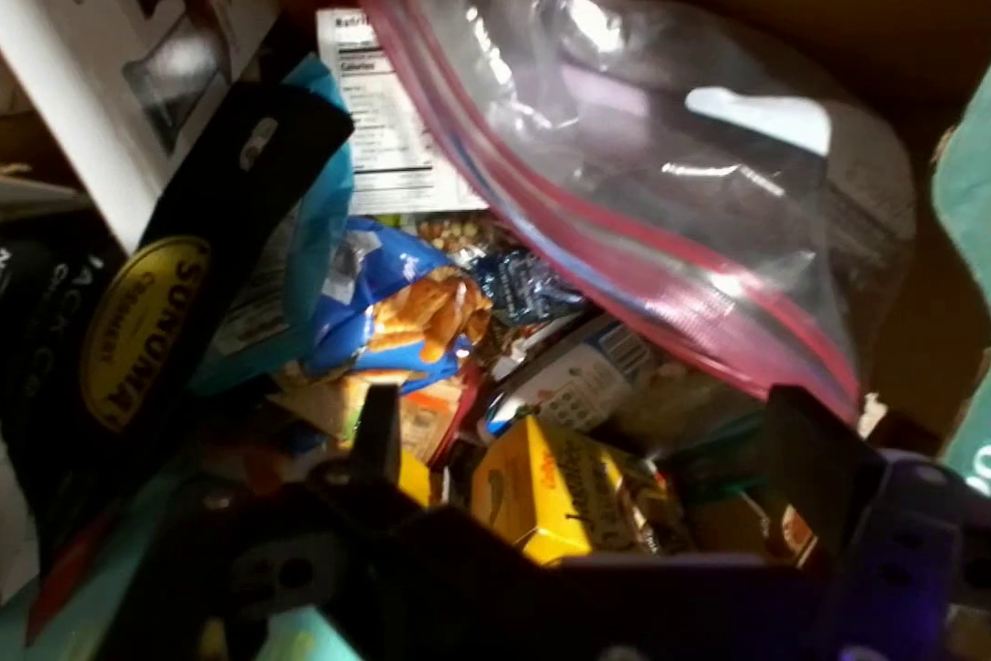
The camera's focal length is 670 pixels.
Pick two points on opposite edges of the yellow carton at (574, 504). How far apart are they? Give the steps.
Physical size ≈ 11.6 cm
Endpoints: (480, 464), (639, 532)
Size in pixels = sqrt((639 - 480)^2 + (532 - 464)^2) = 173 px
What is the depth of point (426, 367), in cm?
40.9
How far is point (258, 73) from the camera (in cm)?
35.8
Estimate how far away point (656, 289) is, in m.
0.25
